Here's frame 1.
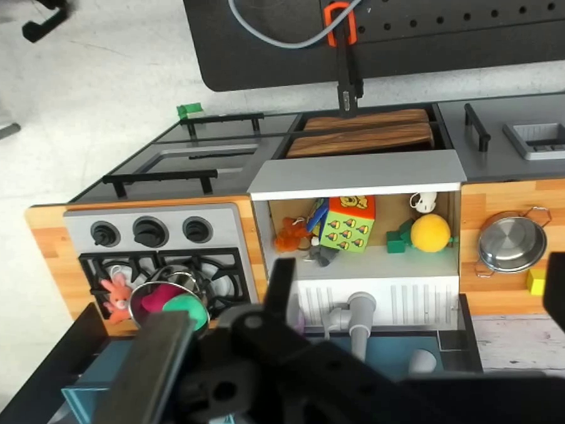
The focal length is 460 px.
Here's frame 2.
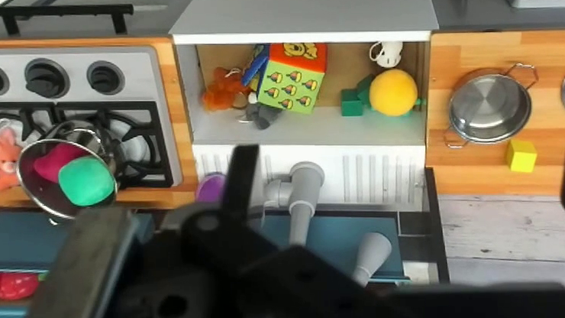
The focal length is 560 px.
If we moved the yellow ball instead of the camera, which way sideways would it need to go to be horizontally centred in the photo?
Left
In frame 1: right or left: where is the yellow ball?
Right
